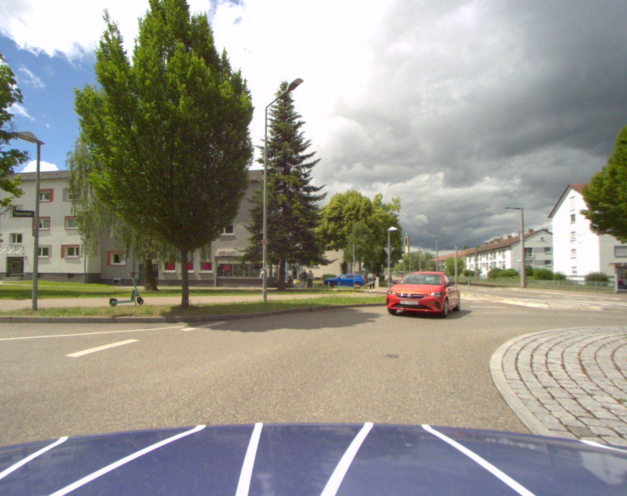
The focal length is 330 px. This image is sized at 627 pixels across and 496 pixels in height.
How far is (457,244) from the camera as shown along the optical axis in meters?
60.0

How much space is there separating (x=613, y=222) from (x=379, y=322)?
2905cm

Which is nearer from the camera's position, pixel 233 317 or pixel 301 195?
pixel 233 317

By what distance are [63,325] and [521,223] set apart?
4584 centimetres

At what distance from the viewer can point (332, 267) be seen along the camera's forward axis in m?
55.0

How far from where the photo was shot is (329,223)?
47817 mm

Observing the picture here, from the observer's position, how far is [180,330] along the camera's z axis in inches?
317

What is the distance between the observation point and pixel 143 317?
860 cm

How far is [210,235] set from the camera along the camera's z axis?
9472mm

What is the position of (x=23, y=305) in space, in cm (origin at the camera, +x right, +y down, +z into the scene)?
(-1025, 202, 982)

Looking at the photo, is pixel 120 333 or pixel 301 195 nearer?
pixel 120 333

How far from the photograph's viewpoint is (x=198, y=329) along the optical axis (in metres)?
8.25

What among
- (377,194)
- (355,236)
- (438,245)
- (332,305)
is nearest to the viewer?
(332,305)

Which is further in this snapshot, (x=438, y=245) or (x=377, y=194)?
(x=438, y=245)

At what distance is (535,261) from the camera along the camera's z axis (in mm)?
79691

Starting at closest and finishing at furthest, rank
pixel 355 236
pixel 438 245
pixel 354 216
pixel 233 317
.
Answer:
pixel 233 317 → pixel 355 236 → pixel 354 216 → pixel 438 245

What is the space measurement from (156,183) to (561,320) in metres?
11.9

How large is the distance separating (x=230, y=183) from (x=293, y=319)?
15.1ft

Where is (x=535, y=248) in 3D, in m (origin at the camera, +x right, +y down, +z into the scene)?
(46.59, 0.22, 79.86)

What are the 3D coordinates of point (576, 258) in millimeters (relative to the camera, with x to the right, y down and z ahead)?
(38891, 1682, 57127)

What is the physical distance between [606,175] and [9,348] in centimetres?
3604

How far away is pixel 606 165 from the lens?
28.3m

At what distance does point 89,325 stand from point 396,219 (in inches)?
2472
